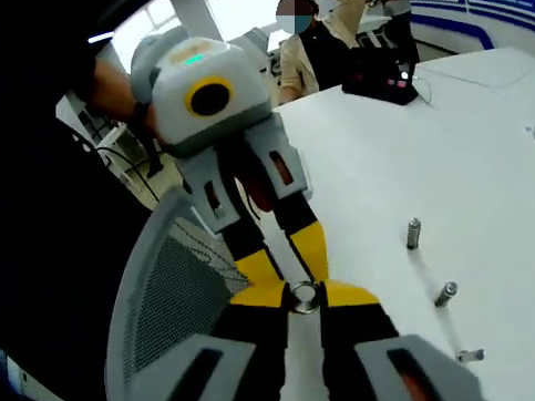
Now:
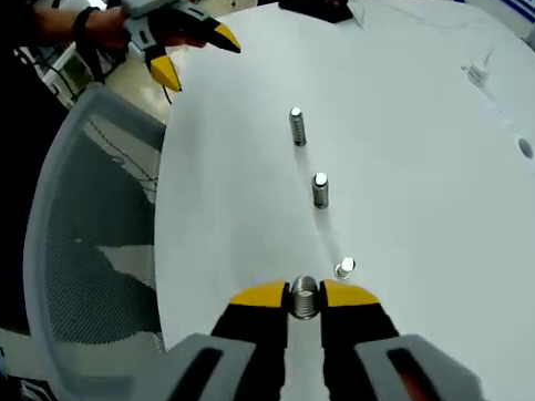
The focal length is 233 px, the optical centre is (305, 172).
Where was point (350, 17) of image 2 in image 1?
[416, 96]
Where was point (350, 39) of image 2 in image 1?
[422, 121]
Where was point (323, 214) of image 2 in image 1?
[441, 313]
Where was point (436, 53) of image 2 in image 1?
[501, 119]
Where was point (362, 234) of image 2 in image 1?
[475, 324]
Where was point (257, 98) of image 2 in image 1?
[353, 200]
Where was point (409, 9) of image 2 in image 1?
[464, 74]
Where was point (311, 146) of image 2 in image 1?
[420, 249]
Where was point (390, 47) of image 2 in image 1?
[461, 123]
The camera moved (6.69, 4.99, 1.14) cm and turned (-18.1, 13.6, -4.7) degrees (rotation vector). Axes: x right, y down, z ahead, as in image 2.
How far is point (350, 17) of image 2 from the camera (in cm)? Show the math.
In image 1: (416, 96)
Lens distortion: too large to triangulate
Estimated depth ≈ 48.9 cm
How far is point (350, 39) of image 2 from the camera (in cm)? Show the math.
In image 1: (422, 121)
Lens distortion: too large to triangulate
Estimated depth ≈ 43.3 cm
